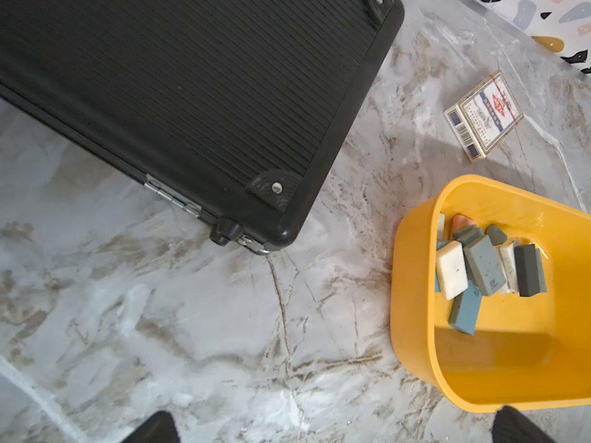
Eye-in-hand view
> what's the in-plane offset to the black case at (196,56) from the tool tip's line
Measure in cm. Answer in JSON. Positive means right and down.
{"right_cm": -7.5, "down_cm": -9.1}
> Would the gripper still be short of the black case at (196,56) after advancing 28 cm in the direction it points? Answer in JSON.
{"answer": false}
